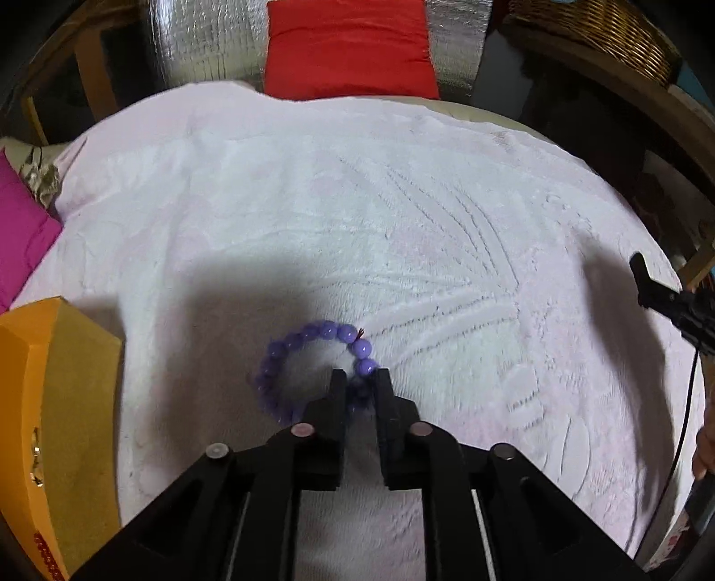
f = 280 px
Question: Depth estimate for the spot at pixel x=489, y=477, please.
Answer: 62 mm

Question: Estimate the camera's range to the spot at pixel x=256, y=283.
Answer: 161 mm

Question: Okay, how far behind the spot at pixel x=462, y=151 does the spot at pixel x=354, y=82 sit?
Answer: 182 mm

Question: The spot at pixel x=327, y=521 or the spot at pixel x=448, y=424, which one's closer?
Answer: The spot at pixel x=327, y=521

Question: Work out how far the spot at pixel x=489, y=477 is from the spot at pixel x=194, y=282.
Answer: 190 mm

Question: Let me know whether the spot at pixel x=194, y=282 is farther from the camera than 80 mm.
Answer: Yes

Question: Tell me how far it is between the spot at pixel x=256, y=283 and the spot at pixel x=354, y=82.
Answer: 545 mm

